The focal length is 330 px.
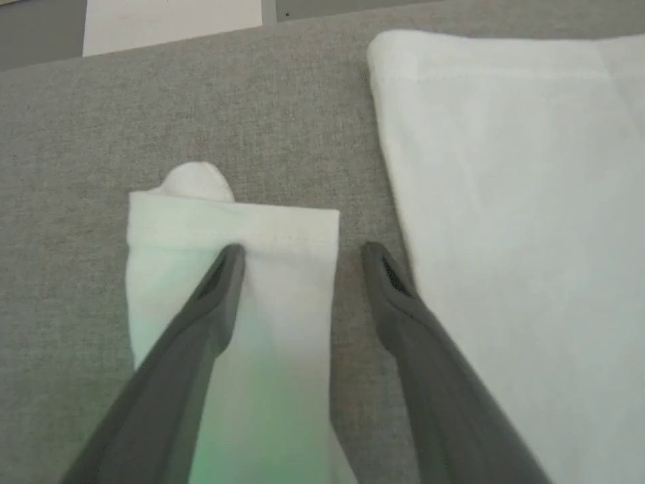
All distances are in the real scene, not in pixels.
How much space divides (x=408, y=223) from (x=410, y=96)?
4.2cm

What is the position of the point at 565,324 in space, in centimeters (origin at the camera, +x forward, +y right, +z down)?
(9.5, 6.6, 2.2)

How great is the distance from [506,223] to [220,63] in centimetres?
10.9

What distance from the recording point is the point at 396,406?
90 mm

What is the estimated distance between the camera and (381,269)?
0.092 m

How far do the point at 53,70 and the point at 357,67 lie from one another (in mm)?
119

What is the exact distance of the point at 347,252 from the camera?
0.100 m

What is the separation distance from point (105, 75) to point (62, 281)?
7.7cm

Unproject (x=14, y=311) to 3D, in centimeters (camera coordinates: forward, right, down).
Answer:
(9.4, -9.8, 2.3)

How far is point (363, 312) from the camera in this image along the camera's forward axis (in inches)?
3.77

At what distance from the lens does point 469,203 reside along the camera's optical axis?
0.335 feet

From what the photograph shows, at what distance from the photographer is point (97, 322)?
0.303 ft

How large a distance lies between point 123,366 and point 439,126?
4.75 inches

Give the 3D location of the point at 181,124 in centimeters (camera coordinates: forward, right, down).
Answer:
(10.8, -4.8, -4.1)

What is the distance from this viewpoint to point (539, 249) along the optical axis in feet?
0.326

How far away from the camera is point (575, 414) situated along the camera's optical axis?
0.089 meters

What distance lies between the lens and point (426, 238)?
0.326ft

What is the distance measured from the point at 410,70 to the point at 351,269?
6.8cm
